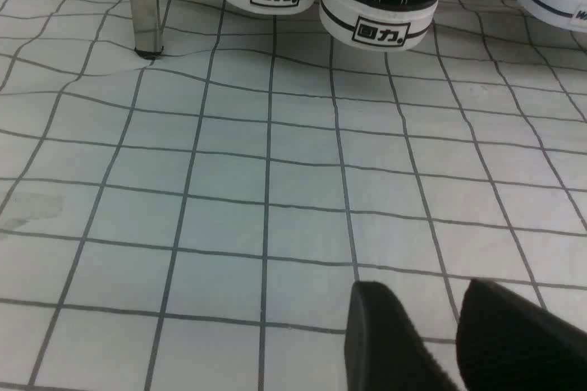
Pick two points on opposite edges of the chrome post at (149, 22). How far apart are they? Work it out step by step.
True size: about 2.2 cm
Edges: (133, 24), (161, 21)
Size in the image = sqrt((161 - 133)^2 + (24 - 21)^2) = 28 px
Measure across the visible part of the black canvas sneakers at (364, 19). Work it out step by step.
True size: about 7.3 cm
Edges: (320, 19), (432, 19)
Size in the image = 432 - 320 = 112 px
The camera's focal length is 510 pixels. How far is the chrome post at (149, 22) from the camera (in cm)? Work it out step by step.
Depth = focal length * true size / size in the image = 510 * 2.2 / 28 = 40.1 cm
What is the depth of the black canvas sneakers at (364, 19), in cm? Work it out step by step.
Depth = focal length * true size / size in the image = 510 * 7.3 / 112 = 33.2 cm
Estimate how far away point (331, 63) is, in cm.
42.2
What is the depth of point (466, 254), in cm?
27.7
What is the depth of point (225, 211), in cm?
28.8
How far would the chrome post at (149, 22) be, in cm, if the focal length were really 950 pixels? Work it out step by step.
Depth = focal length * true size / size in the image = 950 * 2.2 / 28 = 74.6 cm
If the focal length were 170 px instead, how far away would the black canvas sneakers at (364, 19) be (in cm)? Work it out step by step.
Depth = focal length * true size / size in the image = 170 * 7.3 / 112 = 11.1 cm
